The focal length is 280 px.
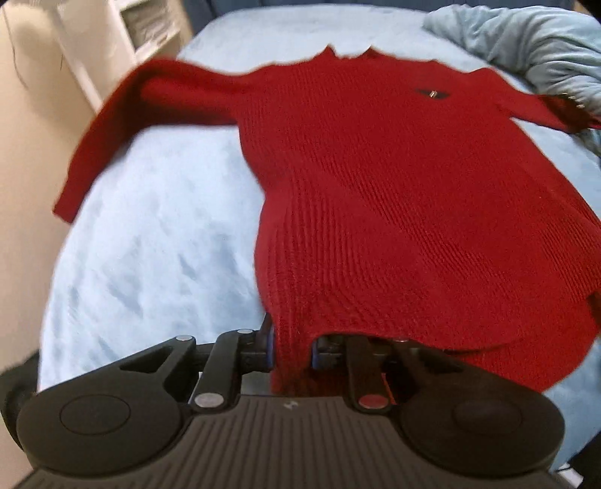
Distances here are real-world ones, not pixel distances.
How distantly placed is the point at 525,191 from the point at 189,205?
41.2cm

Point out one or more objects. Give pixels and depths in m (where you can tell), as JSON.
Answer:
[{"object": "light blue bed cover", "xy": [157, 226], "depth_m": 0.291}, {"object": "red knit sweater", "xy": [375, 181]}]

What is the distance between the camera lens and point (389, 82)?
37.4 centimetres

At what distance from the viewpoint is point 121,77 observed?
26.94 inches

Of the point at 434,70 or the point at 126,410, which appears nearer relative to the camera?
the point at 126,410

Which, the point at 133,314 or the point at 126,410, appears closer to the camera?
the point at 126,410

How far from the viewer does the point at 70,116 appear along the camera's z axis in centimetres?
66.3

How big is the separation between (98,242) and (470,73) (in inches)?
28.67

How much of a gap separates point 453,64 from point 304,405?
76.3cm

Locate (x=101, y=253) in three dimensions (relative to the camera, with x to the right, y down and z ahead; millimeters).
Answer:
(-227, 2, 281)

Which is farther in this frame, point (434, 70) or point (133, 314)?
point (434, 70)

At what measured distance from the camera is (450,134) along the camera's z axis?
0.309 metres

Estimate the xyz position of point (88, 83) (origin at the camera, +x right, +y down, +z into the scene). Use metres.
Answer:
(-0.609, -0.502, 0.560)

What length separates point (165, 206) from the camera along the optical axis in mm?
305

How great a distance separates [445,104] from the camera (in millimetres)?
350

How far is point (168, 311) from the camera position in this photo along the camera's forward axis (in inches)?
9.33

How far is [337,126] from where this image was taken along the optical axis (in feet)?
0.972

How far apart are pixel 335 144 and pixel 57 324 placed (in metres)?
0.384
